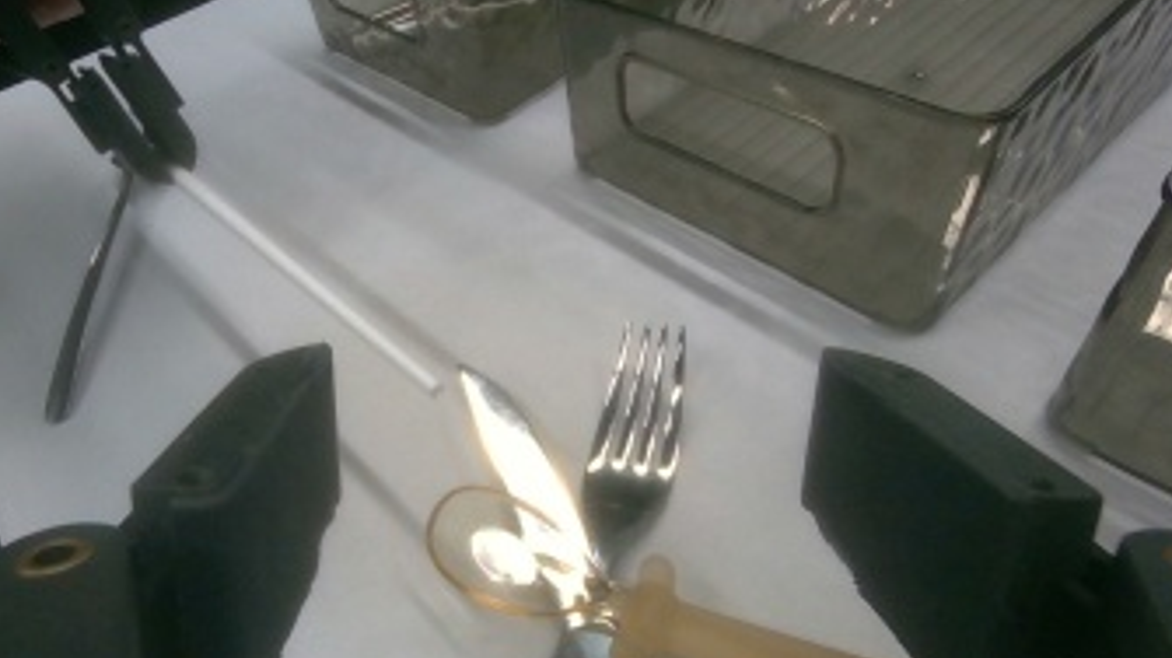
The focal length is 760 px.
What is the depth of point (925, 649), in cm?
8.0
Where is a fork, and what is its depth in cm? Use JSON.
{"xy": [631, 474], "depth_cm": 21.1}
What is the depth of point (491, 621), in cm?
19.3
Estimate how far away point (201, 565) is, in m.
0.065
